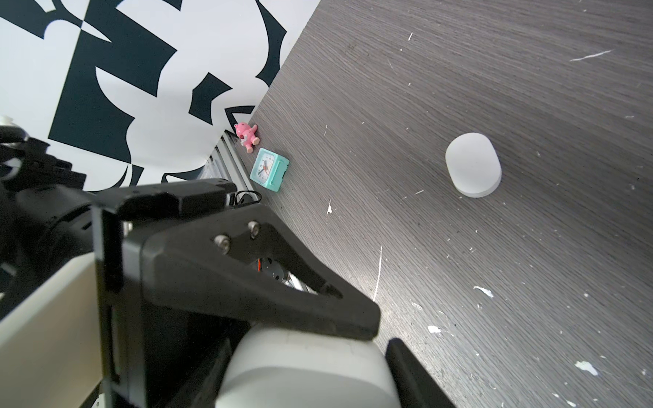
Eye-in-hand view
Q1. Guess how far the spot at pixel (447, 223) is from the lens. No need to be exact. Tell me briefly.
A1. Roughly 27 centimetres.

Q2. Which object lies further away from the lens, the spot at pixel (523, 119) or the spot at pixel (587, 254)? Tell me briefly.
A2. The spot at pixel (523, 119) is more distant.

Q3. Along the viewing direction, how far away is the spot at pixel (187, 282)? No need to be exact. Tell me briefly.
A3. About 7 centimetres.

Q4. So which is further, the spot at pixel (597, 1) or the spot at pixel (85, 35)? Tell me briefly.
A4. The spot at pixel (85, 35) is more distant.

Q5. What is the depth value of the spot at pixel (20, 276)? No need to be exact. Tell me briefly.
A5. Its depth is about 11 centimetres.

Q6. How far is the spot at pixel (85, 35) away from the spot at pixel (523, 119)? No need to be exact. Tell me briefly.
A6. It's about 63 centimetres.

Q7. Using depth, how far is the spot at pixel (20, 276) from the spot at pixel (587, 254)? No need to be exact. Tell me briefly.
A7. About 37 centimetres.

